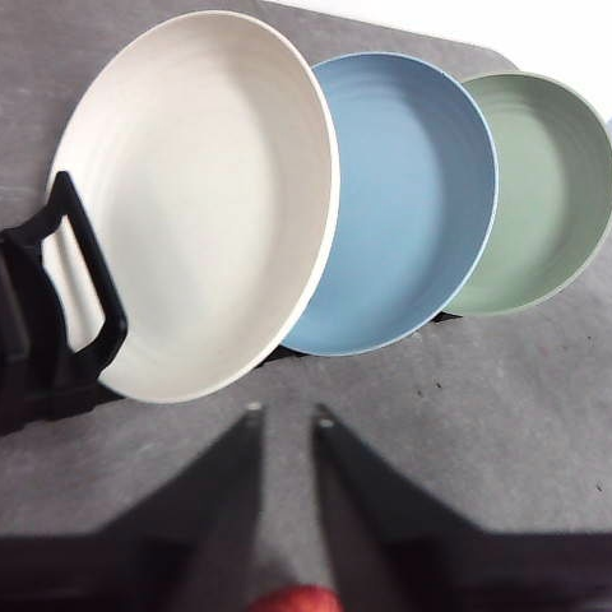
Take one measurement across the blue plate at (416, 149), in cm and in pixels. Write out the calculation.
Real size ~ 18.4 cm
Edge pixels: (382, 346), (413, 59)
Apparent size = sqrt((413 - 382)**2 + (346 - 59)**2) = 289 px
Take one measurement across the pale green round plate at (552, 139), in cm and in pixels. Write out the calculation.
Real size ~ 18.2 cm
Edge pixels: (526, 306), (545, 78)
Apparent size = sqrt((545 - 526)**2 + (306 - 78)**2) = 229 px
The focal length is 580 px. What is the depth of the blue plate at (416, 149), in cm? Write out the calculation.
Distance = focal length * real size / apparent size = 580 * 18.4 / 289 = 36.9 cm
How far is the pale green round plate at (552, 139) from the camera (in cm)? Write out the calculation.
Distance = focal length * real size / apparent size = 580 * 18.2 / 229 = 46.1 cm
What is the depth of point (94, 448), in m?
0.325
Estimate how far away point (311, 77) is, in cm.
26.6
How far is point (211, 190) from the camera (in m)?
0.325
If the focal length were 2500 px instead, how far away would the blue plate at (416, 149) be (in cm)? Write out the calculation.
Distance = focal length * real size / apparent size = 2500 * 18.4 / 289 = 159.2 cm
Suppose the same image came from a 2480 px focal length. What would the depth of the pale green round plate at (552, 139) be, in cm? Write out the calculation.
Distance = focal length * real size / apparent size = 2480 * 18.2 / 229 = 197.1 cm
